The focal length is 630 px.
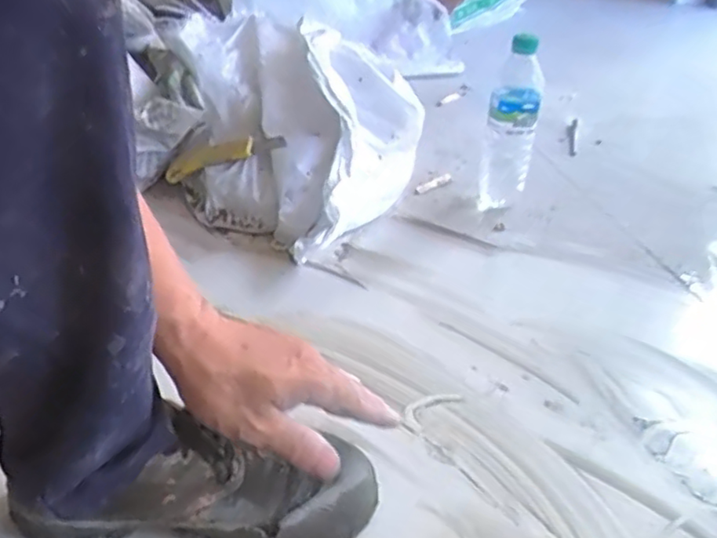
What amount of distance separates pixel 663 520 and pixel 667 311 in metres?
0.260

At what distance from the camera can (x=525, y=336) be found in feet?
2.092

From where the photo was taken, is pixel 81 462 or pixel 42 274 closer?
pixel 42 274

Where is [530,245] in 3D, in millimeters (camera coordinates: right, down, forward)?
(212, -28, 772)

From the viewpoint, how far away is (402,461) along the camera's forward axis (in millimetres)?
508

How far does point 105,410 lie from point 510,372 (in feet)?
1.282

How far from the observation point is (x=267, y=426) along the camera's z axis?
0.376 m

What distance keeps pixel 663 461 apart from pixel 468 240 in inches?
14.16

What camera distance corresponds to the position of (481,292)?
0.693 m

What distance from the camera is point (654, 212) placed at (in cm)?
83.8

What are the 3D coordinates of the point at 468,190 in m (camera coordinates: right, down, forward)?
(0.153, -0.108, 0.870)

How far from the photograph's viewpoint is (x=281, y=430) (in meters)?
0.378

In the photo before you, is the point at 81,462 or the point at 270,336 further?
the point at 270,336

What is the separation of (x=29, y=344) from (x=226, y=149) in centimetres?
59.7

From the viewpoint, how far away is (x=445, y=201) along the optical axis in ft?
2.820

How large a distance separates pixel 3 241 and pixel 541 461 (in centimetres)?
42.8

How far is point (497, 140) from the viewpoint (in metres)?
0.815

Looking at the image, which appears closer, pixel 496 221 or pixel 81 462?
pixel 81 462

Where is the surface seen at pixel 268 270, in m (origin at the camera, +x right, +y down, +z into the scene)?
(-0.109, 0.001, 0.763)

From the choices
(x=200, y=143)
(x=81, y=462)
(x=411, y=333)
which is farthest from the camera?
(x=200, y=143)

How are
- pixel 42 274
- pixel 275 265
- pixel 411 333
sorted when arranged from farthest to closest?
1. pixel 275 265
2. pixel 411 333
3. pixel 42 274

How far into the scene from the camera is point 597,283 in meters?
0.708

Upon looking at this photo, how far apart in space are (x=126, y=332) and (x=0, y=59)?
141 millimetres
